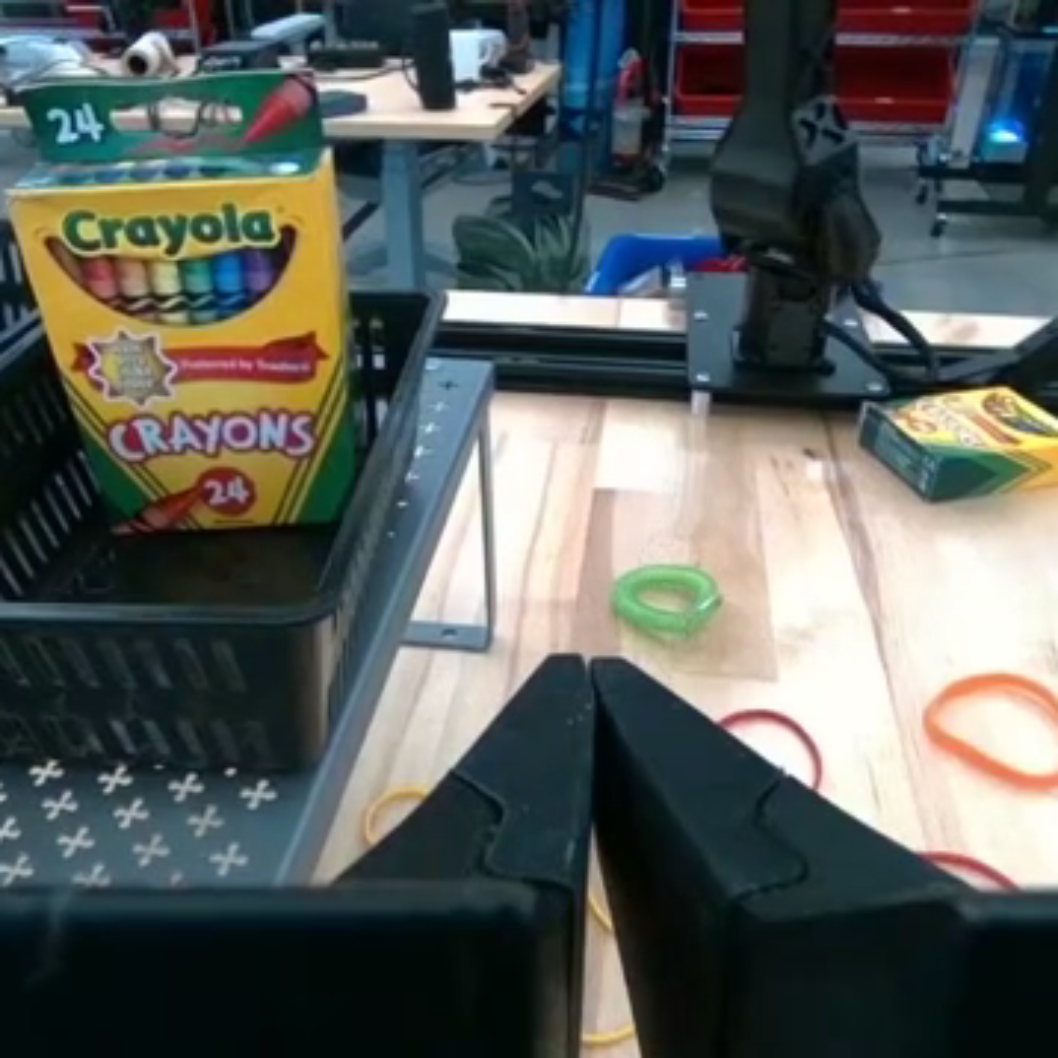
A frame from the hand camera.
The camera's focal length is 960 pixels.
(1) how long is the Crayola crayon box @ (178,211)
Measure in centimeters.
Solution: 11.3 centimeters.
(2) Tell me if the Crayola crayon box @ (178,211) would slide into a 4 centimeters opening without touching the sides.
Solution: No.
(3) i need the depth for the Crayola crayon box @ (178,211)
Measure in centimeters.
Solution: 22.0 centimeters.
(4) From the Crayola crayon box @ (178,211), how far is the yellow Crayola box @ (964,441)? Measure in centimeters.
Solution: 45.6 centimeters.
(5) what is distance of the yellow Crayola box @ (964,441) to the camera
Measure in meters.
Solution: 0.532 meters.
